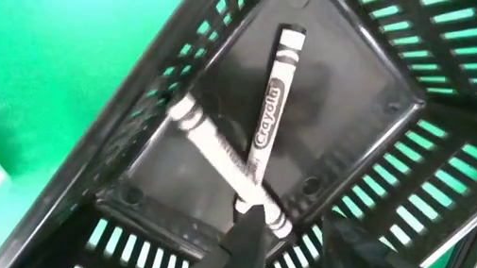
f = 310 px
the black basket at pixel column 419, row 131 observed depth (centimeters) = 13.6
the black basket at pixel column 419, row 131 in-plane gripper correction (centimeters) = right 5.8 / up 2.4
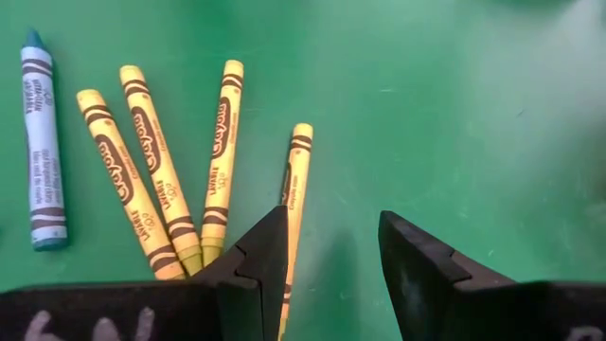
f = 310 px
the yellow crayon at pixel column 158, row 250 observed depth (centimeters) = 10.3
the blue crayon at pixel column 47, row 212 in-plane gripper correction (centimeters) = left 9.4 / up 0.8
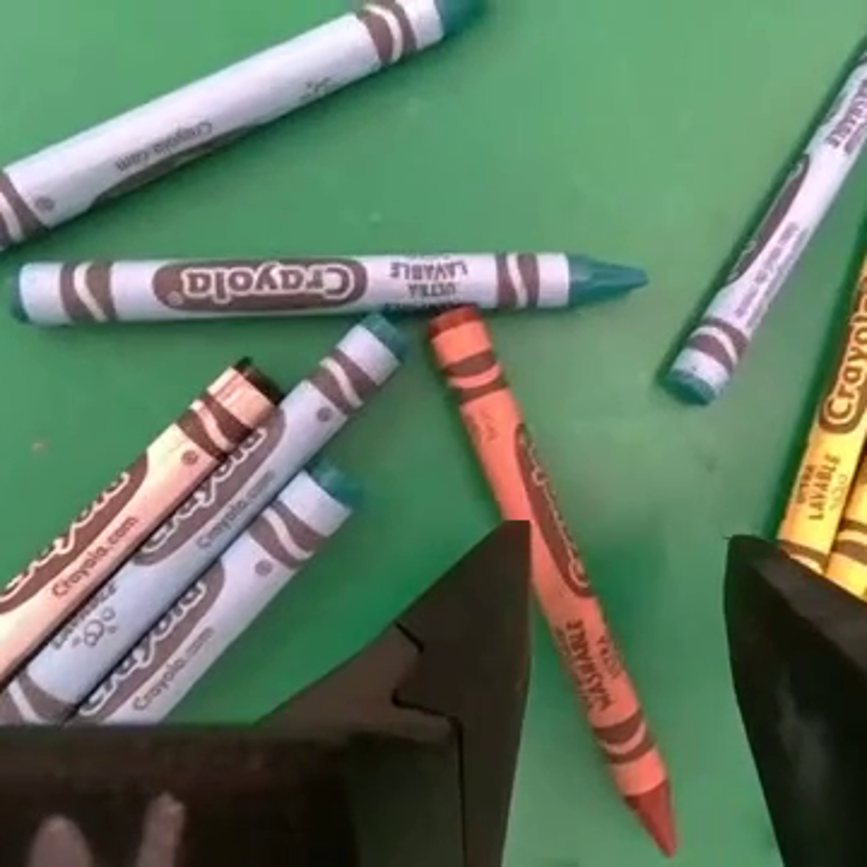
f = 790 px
the orange crayon at pixel column 461, row 340 observed depth (centimeters) = 11.8
the orange crayon at pixel column 461, row 340 in-plane gripper correction (centimeters) = left 2.3 / up 2.8
